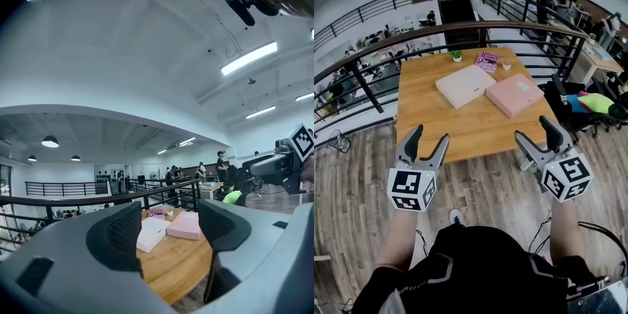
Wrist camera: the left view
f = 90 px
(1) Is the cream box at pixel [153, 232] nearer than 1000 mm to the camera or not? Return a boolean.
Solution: true
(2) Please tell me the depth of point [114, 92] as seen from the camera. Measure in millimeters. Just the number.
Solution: 1257
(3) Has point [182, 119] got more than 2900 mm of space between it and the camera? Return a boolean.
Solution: false
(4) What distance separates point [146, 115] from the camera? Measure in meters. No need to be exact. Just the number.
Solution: 1.48
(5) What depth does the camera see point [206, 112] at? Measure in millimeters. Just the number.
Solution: 2888
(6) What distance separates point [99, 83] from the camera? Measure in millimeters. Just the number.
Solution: 1139
